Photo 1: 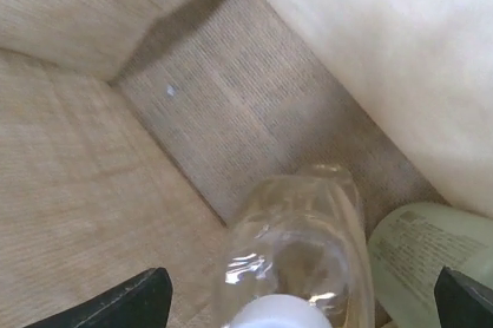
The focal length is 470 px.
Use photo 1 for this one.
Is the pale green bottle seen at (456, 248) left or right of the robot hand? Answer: right
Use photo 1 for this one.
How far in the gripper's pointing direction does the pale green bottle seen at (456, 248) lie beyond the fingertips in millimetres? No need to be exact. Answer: 27
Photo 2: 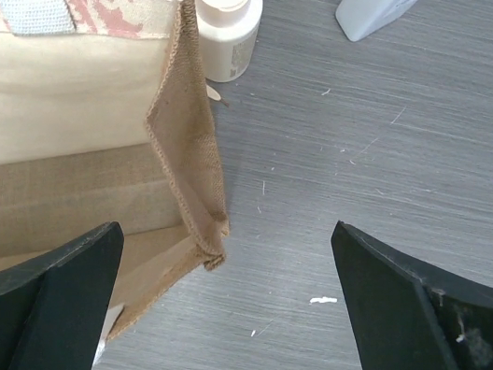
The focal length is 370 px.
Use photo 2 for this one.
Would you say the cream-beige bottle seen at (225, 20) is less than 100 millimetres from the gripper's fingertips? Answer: No
